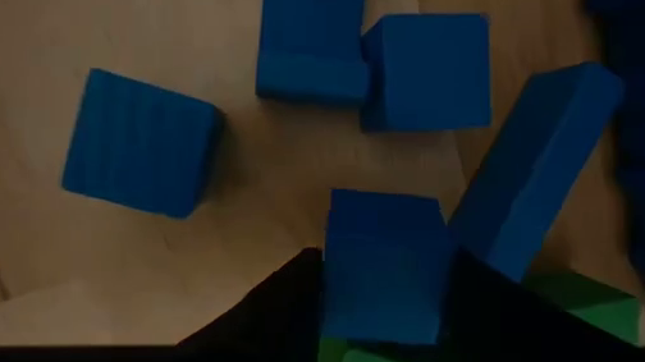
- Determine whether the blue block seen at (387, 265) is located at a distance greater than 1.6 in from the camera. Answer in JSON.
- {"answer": true}
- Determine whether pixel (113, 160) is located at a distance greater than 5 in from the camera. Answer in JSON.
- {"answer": false}
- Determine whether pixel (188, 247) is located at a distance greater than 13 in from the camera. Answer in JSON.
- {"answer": false}
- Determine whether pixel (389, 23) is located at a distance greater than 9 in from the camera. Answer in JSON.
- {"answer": false}
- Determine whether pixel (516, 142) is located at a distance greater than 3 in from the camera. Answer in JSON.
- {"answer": true}
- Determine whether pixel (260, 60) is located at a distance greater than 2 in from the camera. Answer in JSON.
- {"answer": true}
